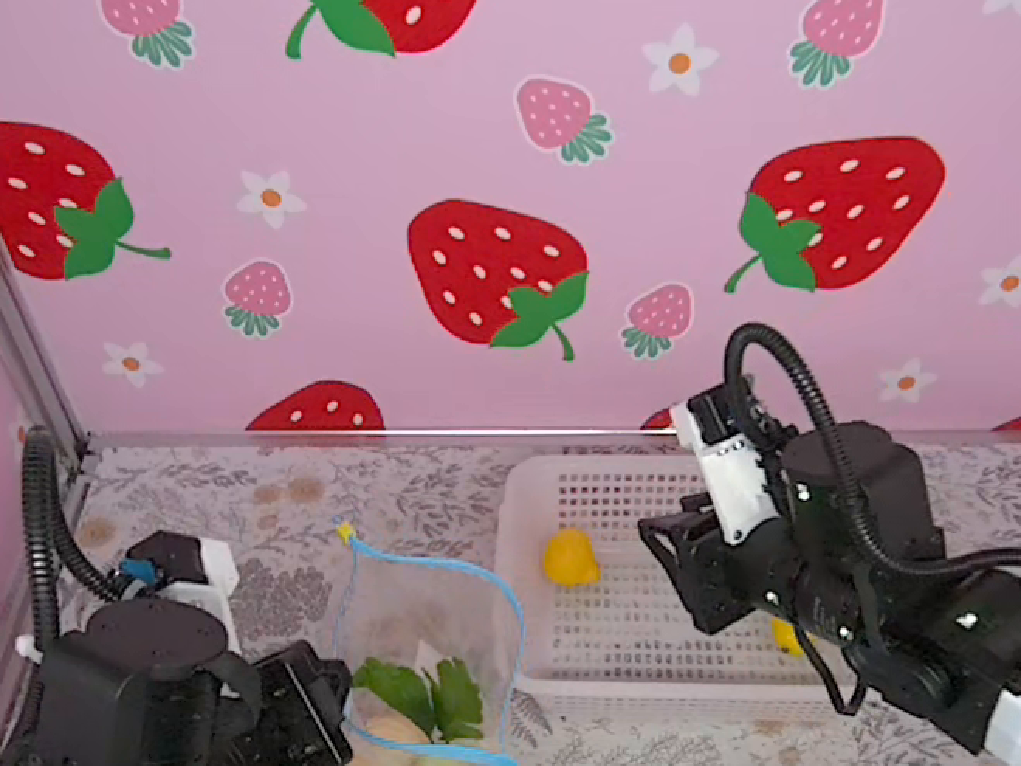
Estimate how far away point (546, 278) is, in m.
1.135
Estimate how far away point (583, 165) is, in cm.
103.0
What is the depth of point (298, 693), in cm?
55.7
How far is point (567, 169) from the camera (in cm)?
103.4
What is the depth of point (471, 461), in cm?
123.1
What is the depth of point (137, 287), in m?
1.116
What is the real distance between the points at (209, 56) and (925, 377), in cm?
77.8
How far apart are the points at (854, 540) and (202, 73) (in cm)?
71.2
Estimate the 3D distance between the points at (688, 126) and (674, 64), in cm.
5.9
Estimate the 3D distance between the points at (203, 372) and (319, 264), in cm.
19.6
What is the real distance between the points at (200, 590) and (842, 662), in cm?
66.7
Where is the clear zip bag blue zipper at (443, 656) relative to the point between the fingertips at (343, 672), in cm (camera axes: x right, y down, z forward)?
4.3, 0.8, 18.3
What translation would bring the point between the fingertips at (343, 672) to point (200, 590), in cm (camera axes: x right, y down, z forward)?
-5.8, -5.2, -8.4
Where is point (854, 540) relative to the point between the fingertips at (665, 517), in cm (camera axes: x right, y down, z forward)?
7.1, 1.8, -22.4
